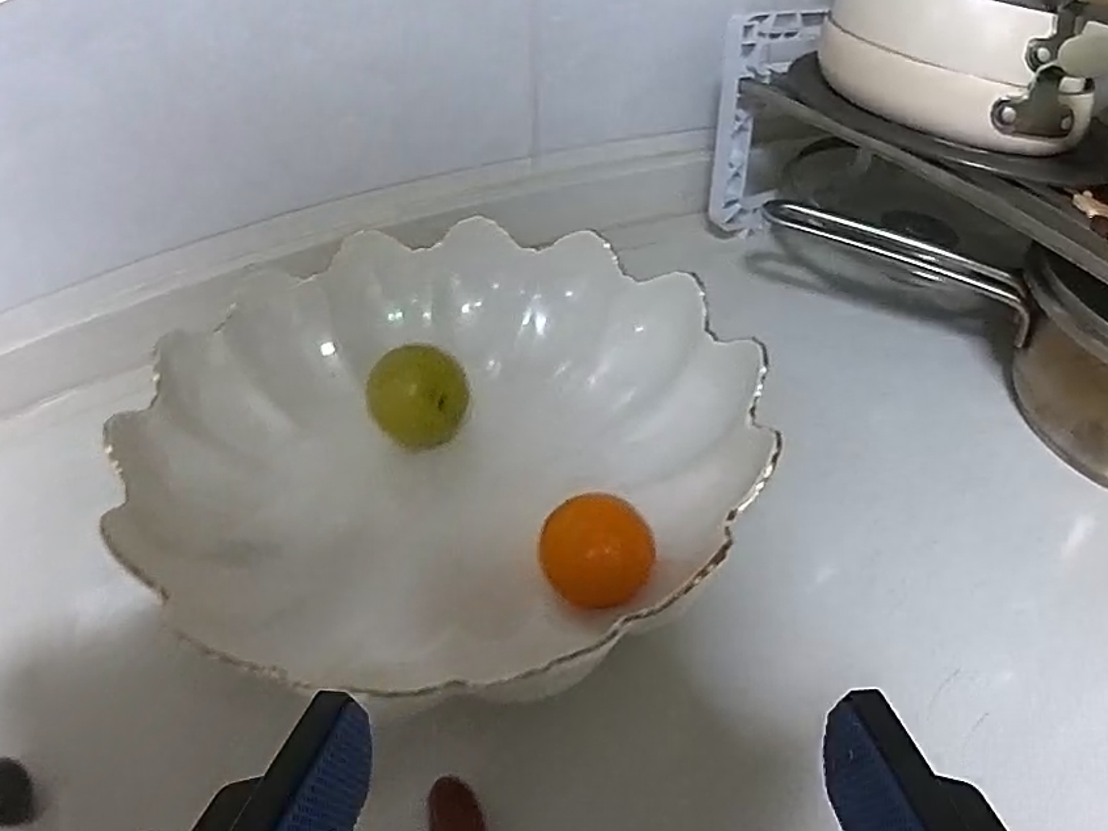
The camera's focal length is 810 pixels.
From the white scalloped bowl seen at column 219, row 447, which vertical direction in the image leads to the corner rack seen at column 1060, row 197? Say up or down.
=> Up
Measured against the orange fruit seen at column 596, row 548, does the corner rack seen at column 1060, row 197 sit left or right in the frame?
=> Right
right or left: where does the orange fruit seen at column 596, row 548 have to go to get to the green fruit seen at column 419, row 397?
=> Left
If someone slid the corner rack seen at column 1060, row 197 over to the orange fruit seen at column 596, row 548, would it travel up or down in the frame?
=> Down
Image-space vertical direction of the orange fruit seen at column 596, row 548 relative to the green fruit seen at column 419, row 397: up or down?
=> Down
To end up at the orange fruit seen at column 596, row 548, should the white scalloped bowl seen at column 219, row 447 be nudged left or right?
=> Right
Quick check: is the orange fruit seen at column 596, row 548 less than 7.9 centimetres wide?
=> Yes
